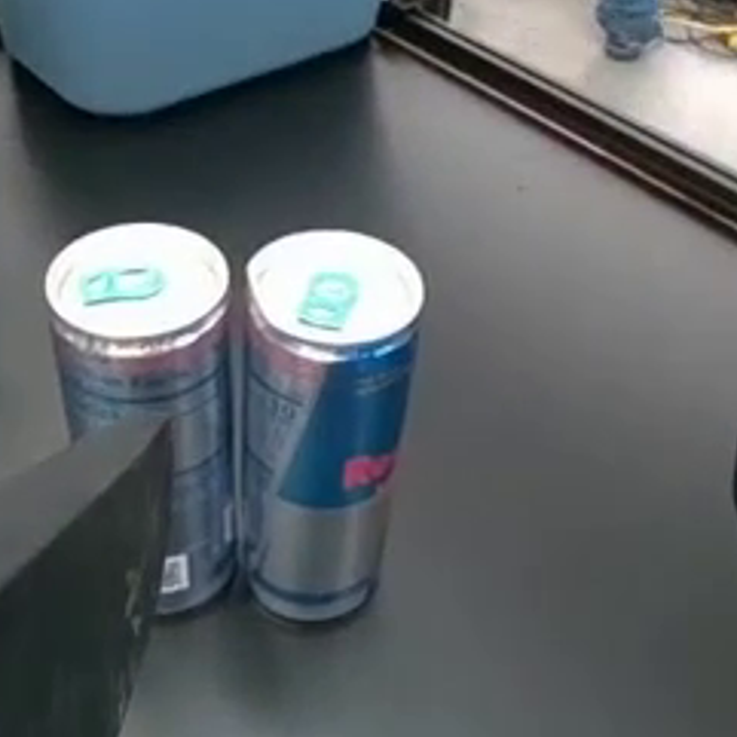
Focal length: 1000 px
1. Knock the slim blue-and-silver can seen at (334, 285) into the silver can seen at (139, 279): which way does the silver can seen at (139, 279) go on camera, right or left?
Left
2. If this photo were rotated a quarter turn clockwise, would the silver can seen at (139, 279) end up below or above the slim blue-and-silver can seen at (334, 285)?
Above
